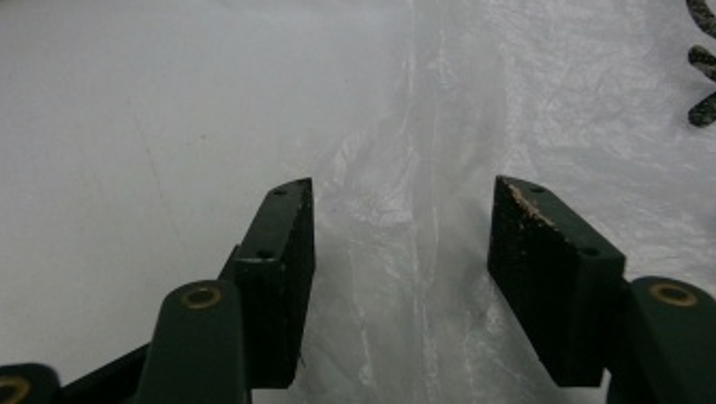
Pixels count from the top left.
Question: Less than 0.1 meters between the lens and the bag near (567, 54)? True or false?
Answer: False

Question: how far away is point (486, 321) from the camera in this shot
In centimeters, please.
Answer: 9.1

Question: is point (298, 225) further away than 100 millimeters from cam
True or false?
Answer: False

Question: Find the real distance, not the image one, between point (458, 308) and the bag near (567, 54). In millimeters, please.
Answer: 95

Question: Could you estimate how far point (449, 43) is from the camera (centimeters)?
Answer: 14.6

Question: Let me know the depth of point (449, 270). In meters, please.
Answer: 0.095

